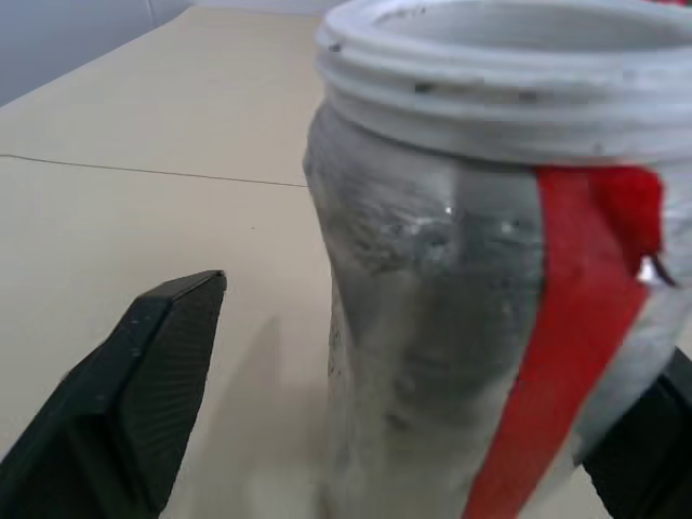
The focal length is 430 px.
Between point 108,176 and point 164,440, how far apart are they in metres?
0.193

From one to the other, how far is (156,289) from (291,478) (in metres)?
0.061

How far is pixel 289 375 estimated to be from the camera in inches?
5.06

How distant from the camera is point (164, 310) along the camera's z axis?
0.069 metres

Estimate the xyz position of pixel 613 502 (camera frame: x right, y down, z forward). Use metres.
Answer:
(0.039, 0.035, 0.062)

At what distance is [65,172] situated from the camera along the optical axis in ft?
0.725

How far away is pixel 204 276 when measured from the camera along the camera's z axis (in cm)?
8.8

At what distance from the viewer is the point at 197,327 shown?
3.14 inches

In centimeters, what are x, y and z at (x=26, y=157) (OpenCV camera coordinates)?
(-17.4, -5.7, 23.1)

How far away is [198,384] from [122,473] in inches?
0.83

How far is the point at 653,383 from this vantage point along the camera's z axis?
59 mm

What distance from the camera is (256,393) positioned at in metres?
0.123

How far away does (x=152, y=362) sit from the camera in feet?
0.207

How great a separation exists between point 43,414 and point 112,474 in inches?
0.49

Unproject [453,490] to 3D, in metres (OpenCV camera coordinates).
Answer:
(0.017, 0.035, 0.065)

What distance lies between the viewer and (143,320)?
6.7 centimetres

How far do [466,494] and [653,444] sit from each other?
29 mm
